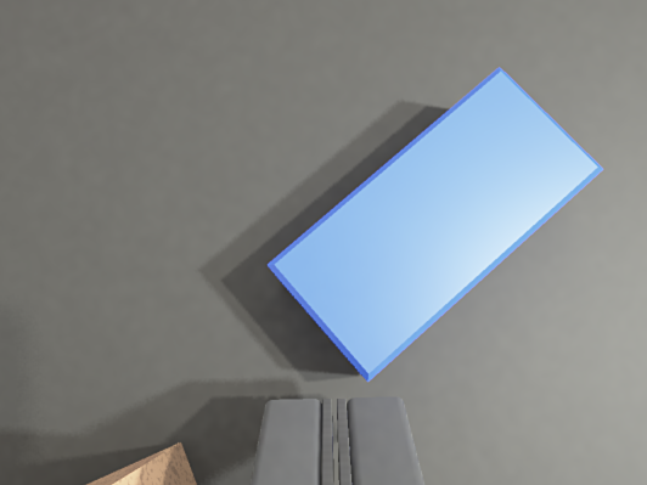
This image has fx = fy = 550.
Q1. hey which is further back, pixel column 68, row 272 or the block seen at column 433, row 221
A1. Pixel column 68, row 272.

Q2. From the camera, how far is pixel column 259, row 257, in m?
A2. Approx. 0.164 meters.

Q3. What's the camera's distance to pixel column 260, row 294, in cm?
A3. Approx. 16.2 centimeters.

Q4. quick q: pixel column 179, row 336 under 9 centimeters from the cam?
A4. No.

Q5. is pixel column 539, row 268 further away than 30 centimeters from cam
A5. No.

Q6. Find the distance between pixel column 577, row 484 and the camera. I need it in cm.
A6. Approx. 15.0 centimeters.

